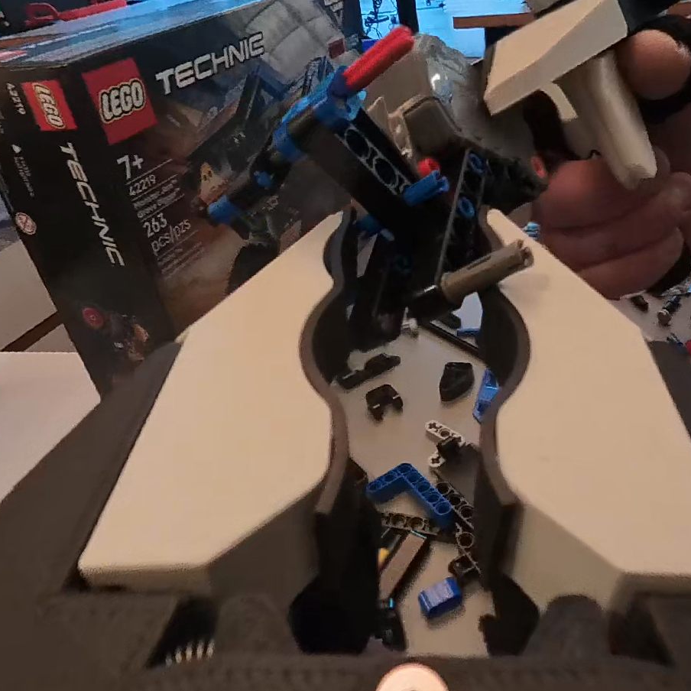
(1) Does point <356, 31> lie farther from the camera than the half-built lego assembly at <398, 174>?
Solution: yep
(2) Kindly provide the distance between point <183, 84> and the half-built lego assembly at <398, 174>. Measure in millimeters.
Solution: 214
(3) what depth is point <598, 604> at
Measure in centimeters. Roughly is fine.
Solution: 6
